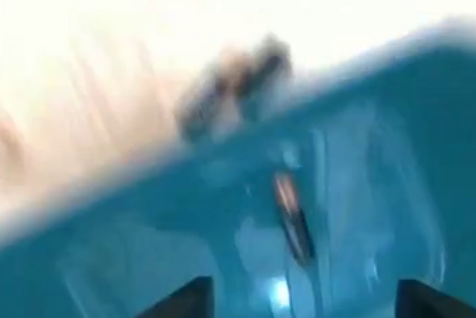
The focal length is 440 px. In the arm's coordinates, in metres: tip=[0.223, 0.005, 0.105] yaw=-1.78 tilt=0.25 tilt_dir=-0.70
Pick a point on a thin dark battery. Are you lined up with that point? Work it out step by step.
Thin dark battery: at (292, 217)
Spot straight below the gripper: (263, 225)
Error right in the image ≈ 0.013 m
Error up in the image ≈ 0.004 m
Image right, in the arm's axes = (cos(yaw), sin(yaw)) = (cos(-1.78), sin(-1.78)) = (-0.208, -0.978)
Image up, in the arm's axes = (-sin(yaw), cos(yaw)) = (0.978, -0.208)
Move = error right · image right + error up · image up = 0.013 · (-0.208, -0.978) + 0.004 · (0.978, -0.208) = (0.001, -0.014) m
Goal = tip + move = (0.223, 0.005) + (0.001, -0.014) = (0.224, -0.009) m
Distance to move = √(0.001² + (-0.014)²) = 0.014 m
Lined up (within 0.02 m)? 0.014 < 0.02, so yes
